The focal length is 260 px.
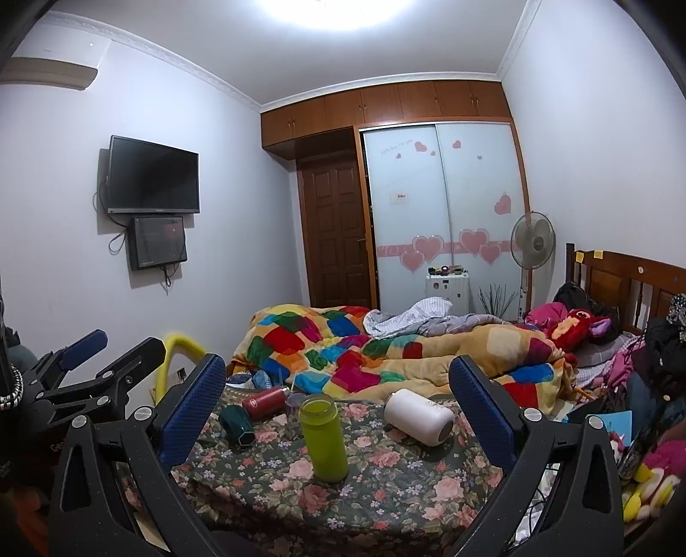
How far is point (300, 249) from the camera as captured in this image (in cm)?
329.3

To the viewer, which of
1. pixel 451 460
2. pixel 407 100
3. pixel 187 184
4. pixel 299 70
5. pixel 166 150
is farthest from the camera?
pixel 407 100

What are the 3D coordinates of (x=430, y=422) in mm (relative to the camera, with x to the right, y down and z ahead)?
(176, 254, 417)

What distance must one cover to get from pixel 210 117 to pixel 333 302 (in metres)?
2.47

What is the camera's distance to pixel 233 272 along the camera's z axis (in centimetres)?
209.0

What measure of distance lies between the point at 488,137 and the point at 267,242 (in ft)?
7.95

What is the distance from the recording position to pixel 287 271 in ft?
9.96

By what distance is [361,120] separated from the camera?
218.5 centimetres

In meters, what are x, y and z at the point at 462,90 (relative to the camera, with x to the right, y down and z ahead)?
(1.236, -1.859, 1.816)

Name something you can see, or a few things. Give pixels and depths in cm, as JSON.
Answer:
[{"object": "floral-covered bed", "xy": [386, 484], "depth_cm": 36.3}, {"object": "white cylindrical cup", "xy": [419, 417], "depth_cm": 43.9}]

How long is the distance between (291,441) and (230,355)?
165.0cm

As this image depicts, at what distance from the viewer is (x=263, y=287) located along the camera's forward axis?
8.321ft

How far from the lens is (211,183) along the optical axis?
1.81m

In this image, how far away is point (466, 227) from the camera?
211.8 centimetres

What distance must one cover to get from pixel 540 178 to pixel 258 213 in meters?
2.60

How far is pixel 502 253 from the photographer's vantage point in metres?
2.03

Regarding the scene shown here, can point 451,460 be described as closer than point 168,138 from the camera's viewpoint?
Yes
